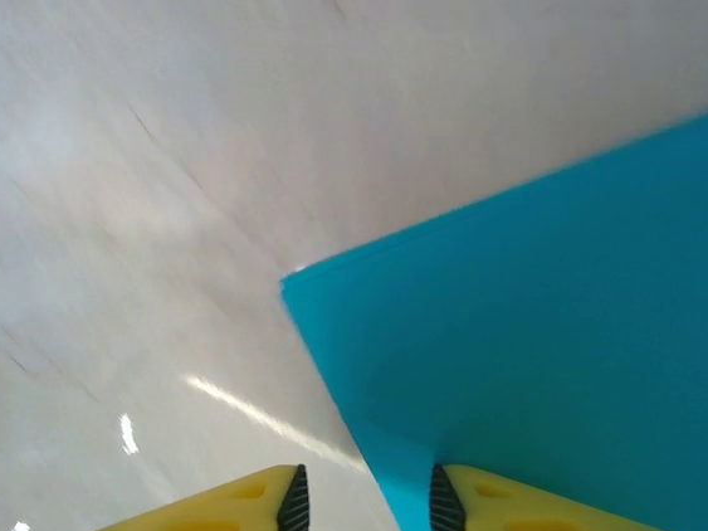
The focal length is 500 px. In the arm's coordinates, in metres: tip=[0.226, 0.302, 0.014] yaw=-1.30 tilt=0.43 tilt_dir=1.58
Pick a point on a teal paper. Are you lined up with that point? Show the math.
Teal paper: at (562, 336)
Going straight down, the gripper lands at: (382, 470)
Error right in the picture ≈ 0.030 m
Error up in the picture ≈ 0.034 m
Picture right, in the arm's axes = (cos(yaw), sin(yaw)) = (cos(-1.30), sin(-1.30)) = (0.267, -0.964)
Picture up, in the arm's axes = (-sin(yaw), cos(yaw)) = (0.964, 0.267)
Move = error right × picture right + error up × picture up = 0.030 × (0.267, -0.964) + 0.034 × (0.964, 0.267) = (0.041, -0.020) m
New position = tip + move = (0.226, 0.302) + (0.041, -0.020) = (0.267, 0.282) m
Distance to move = √(0.041² + (-0.020)²) = 0.046 m
Lined up (within 0.02 m)? 0.046 ≥ 0.02, so no
